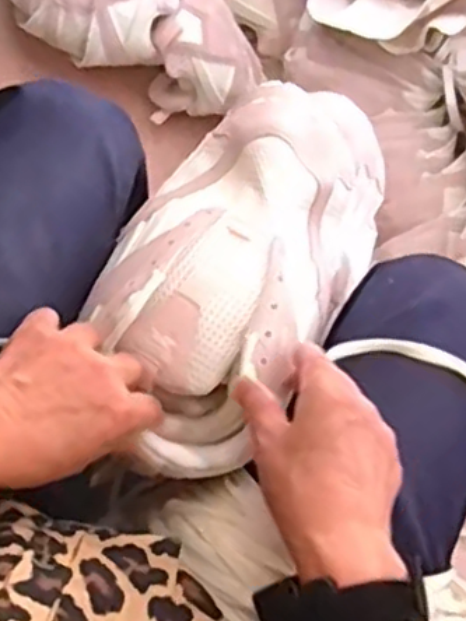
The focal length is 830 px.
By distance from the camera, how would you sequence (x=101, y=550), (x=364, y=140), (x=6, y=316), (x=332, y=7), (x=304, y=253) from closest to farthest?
(x=101, y=550)
(x=6, y=316)
(x=304, y=253)
(x=364, y=140)
(x=332, y=7)

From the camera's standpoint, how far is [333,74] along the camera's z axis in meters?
0.857

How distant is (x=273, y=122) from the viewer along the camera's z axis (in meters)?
0.518

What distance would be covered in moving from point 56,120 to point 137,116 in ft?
1.602

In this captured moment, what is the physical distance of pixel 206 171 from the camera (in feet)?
1.769

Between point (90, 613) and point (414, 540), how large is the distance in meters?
0.200

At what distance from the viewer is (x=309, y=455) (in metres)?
0.400

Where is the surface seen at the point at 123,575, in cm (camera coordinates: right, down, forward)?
(-5.1, 12.2, 38.2)

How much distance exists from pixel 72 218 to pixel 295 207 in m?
0.135

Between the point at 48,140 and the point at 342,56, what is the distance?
0.454 m

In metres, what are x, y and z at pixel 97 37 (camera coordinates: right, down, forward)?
(-0.145, -0.291, 0.881)

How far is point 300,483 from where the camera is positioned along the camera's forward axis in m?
0.391

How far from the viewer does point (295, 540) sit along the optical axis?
38.0 centimetres

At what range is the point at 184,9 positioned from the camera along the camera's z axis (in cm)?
88.3

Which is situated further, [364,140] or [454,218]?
[454,218]

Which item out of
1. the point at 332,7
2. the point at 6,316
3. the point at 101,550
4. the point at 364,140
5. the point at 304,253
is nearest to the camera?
the point at 101,550

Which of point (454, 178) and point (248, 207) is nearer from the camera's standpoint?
point (248, 207)

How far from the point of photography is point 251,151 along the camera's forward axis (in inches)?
20.23

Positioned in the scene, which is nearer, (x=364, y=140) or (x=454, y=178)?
(x=364, y=140)

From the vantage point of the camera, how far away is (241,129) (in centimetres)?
53.2

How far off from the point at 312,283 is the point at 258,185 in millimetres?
70

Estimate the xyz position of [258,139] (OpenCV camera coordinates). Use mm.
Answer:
(15, -105, 513)

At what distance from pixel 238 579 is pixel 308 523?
90 millimetres
